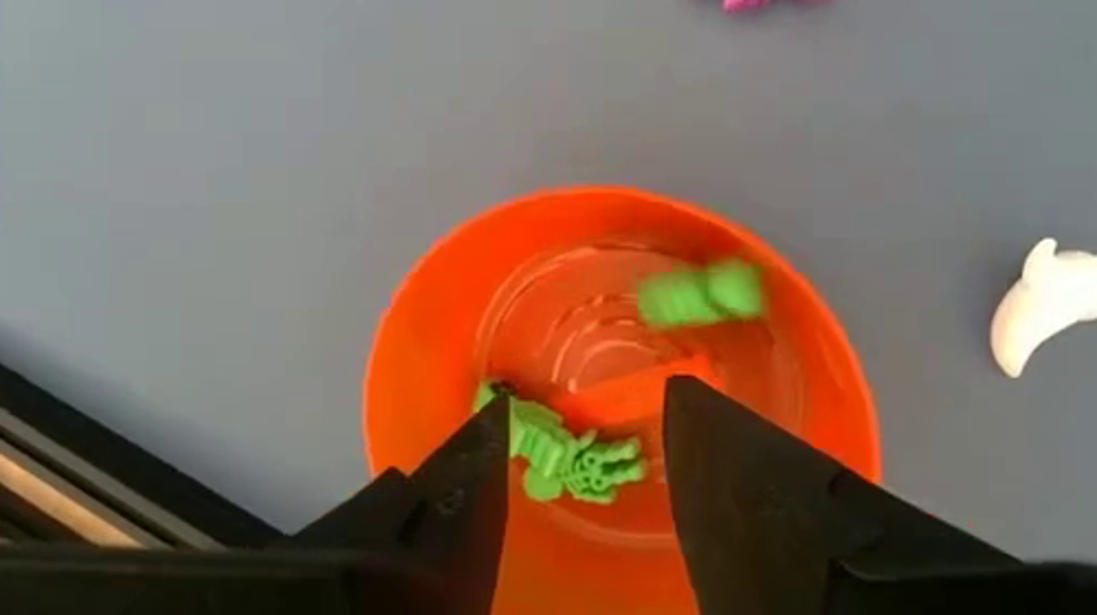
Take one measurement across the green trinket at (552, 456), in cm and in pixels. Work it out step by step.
Real size ~ 2.4 cm
Edge pixels: (535, 500), (565, 424)
Size in pixels = sqrt((565 - 535)**2 + (500 - 424)**2) = 82 px
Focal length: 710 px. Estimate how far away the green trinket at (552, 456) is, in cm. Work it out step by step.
Distance from the camera = focal length * real size / size in pixels = 710 * 2.4 / 82 = 20.8 cm
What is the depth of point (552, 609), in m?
0.184
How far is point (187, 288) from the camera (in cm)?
24.5
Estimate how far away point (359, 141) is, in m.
0.215
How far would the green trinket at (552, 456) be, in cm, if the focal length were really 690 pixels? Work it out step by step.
Distance from the camera = focal length * real size / size in pixels = 690 * 2.4 / 82 = 20.2 cm
